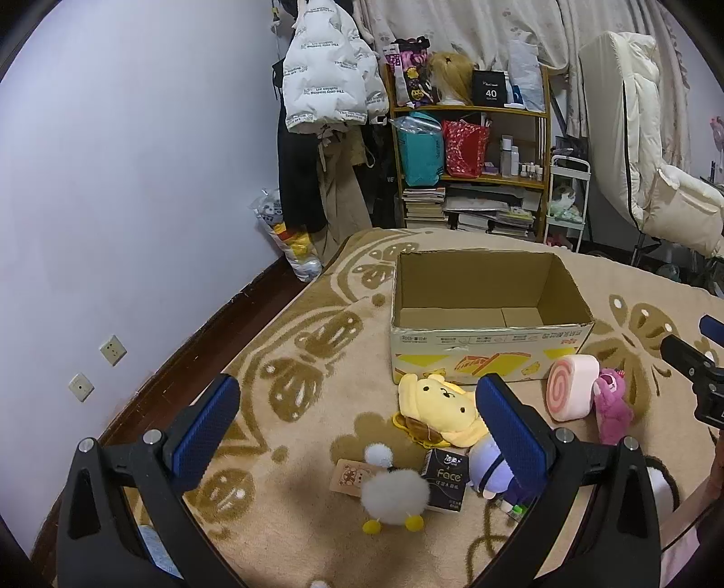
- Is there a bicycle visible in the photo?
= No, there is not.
- Is the yellow bear plush near (441, 410) more distant from the camera than 570 mm?
= No
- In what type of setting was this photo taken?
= An indoor room, likely a bedroom.
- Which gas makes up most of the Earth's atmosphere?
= Nitrogen.
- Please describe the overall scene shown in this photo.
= The photo shows an indoor room in which an open cardboard box and several soft toys rest on a brown and beige blanket. Behind them are hanging clothes, a filled shelving unit, curtains and a cream padded chair. Dark gripper jaws with blue pads extend into the foreground.
